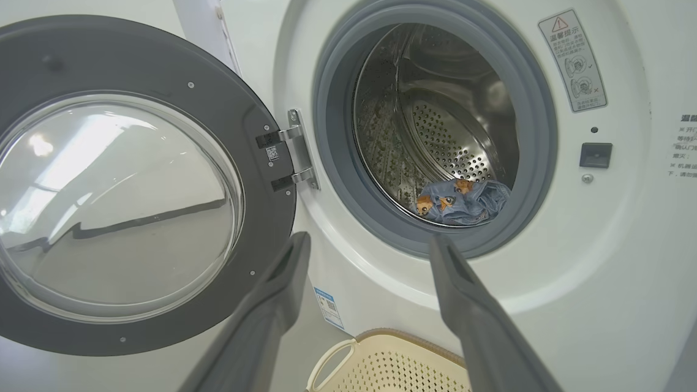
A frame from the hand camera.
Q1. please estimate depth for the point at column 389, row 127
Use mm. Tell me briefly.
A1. Along the camera's viewing axis, the point at column 389, row 127 is 669 mm out.

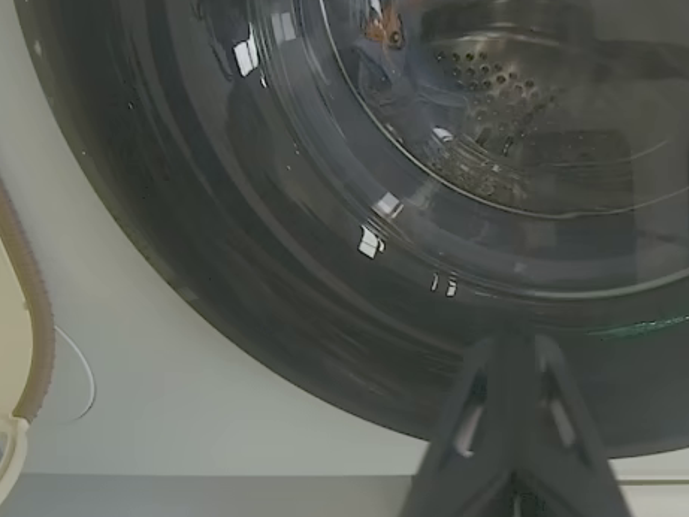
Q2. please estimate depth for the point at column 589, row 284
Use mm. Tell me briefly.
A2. Along the camera's viewing axis, the point at column 589, row 284 is 379 mm out.

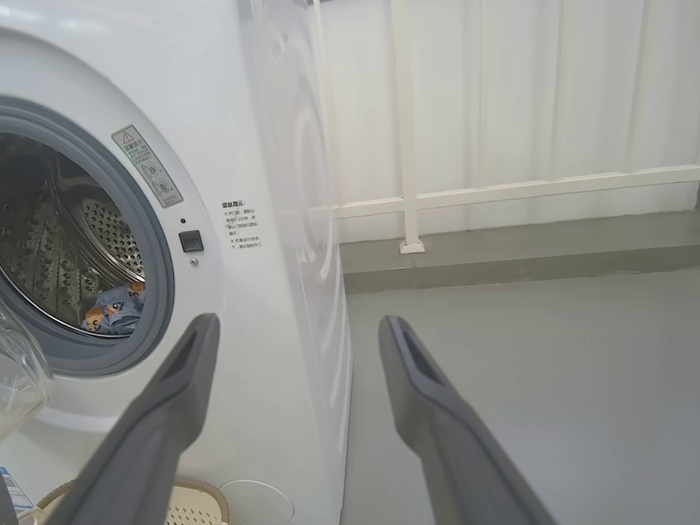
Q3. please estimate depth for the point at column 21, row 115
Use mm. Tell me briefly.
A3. Along the camera's viewing axis, the point at column 21, row 115 is 329 mm out.

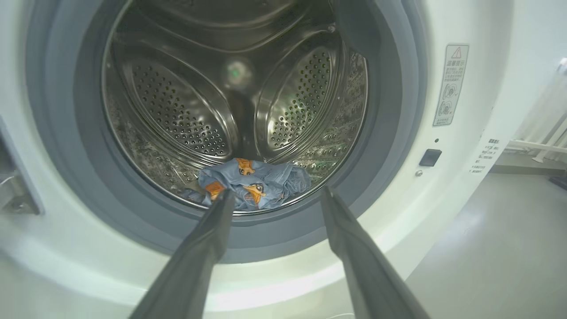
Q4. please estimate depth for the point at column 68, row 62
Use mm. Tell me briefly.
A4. Along the camera's viewing axis, the point at column 68, row 62 is 123 mm out.

